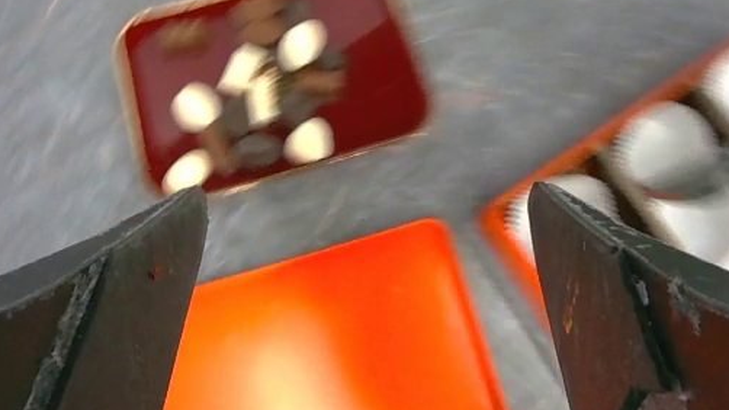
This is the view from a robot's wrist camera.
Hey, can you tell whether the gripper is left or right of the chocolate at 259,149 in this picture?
right
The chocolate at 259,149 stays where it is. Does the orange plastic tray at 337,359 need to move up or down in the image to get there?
up
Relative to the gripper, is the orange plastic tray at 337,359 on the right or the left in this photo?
left
